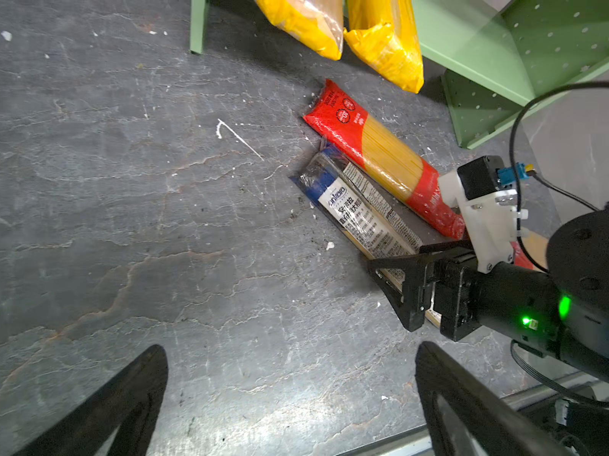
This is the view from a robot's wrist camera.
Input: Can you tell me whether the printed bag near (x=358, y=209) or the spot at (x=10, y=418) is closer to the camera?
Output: The spot at (x=10, y=418)
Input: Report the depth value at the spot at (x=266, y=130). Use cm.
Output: 32.2 cm
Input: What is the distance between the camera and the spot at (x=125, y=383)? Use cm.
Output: 7.4 cm
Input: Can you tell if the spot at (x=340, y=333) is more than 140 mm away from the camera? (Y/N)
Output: Y
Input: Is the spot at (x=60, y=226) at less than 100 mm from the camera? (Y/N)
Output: N
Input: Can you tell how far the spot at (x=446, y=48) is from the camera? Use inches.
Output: 12.7 in
